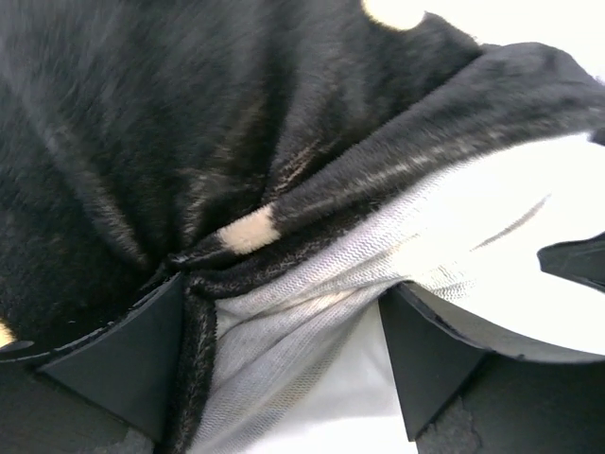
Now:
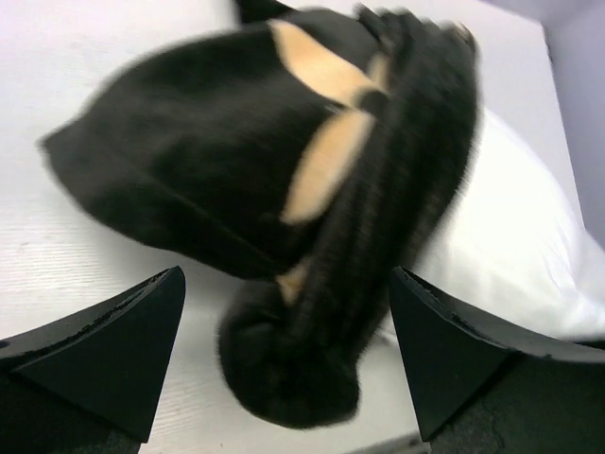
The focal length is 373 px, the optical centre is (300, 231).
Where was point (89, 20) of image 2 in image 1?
out of view
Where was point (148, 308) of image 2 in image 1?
on the gripper
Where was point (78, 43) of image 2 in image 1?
out of view
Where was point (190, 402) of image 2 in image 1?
out of view
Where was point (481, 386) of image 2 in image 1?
on the gripper
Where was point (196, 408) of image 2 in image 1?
out of view
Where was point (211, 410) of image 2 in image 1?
out of view
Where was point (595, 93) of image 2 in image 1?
out of view
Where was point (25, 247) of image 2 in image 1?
out of view
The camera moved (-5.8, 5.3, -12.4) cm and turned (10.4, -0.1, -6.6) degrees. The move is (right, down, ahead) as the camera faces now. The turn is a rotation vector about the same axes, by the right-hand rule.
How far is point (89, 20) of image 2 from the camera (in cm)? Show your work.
In image 1: out of view, so can't triangulate
Depth ≈ 38.4 cm
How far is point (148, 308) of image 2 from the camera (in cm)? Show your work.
In image 1: it moves with the camera, so can't triangulate
Depth ≈ 11.5 cm
